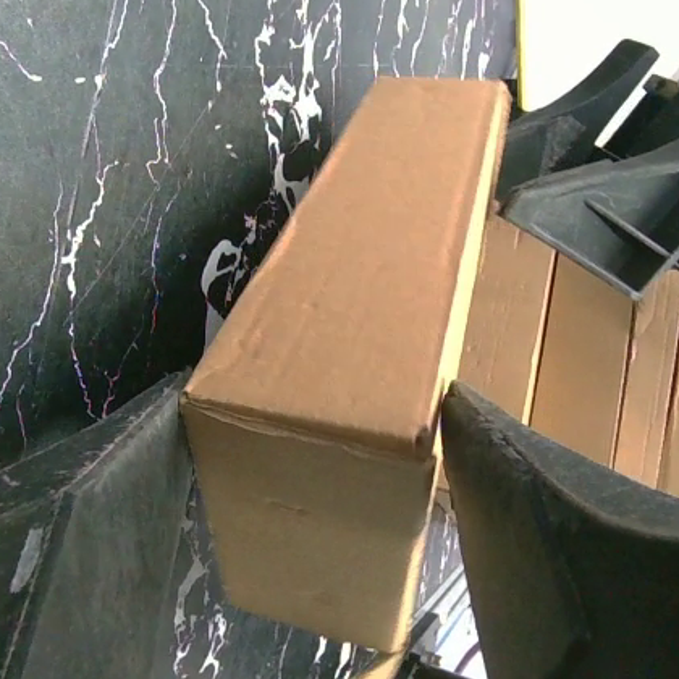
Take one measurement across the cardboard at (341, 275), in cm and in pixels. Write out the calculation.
True span ≈ 18.6 cm
Edge pixels: (275, 619), (379, 81)
Span in the image = √((379 - 275)² + (619 - 81)²) = 548 px
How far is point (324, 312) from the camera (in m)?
0.144
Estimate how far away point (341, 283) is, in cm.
15.1
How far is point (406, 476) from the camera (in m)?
0.120
